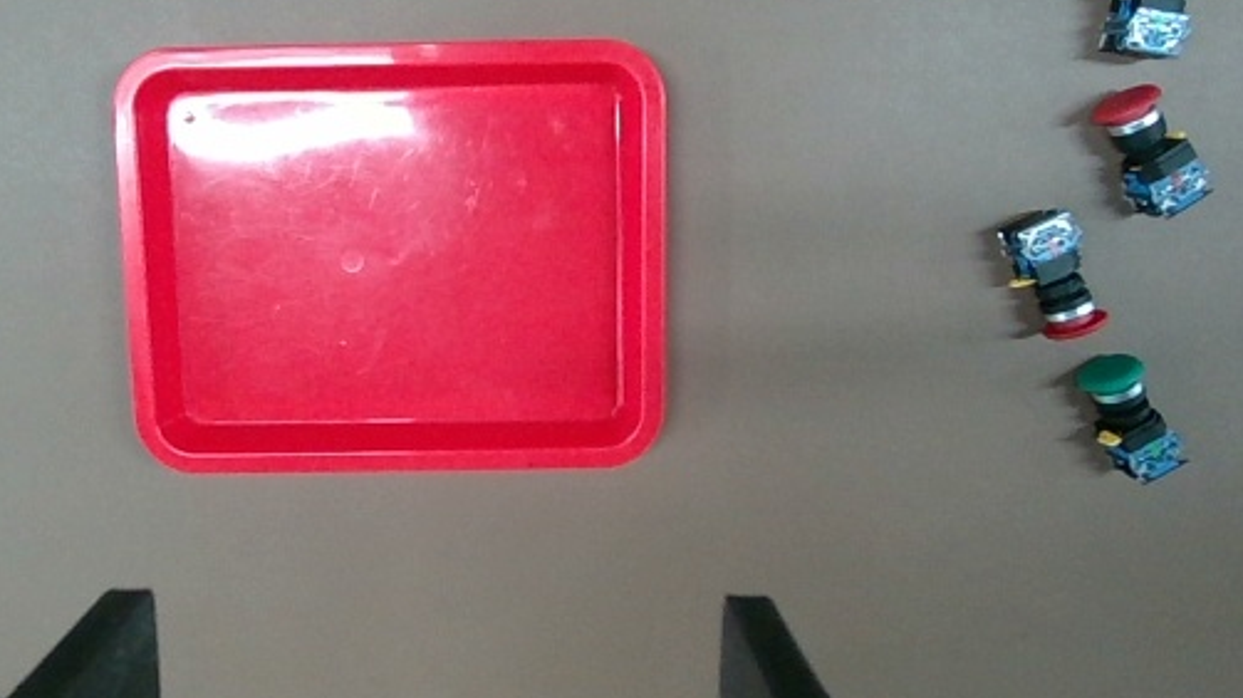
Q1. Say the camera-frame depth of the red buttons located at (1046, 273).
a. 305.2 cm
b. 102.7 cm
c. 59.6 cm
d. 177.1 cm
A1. c.

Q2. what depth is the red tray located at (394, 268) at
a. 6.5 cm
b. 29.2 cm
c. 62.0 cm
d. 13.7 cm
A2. c.

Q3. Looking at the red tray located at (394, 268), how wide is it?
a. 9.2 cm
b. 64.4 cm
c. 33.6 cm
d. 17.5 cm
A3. c.

